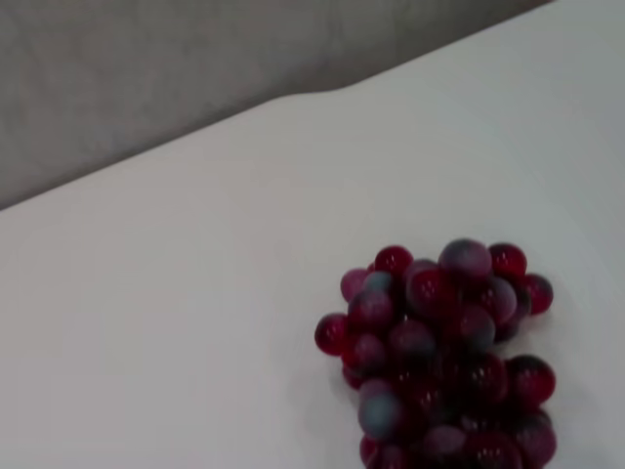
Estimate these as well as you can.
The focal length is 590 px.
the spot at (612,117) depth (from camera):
35.0 cm
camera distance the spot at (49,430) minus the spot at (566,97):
-6.8 cm
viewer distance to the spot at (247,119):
44.6 cm
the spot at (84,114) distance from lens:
43.1 cm
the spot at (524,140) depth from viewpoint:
35.5 cm
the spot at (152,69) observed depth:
42.4 cm
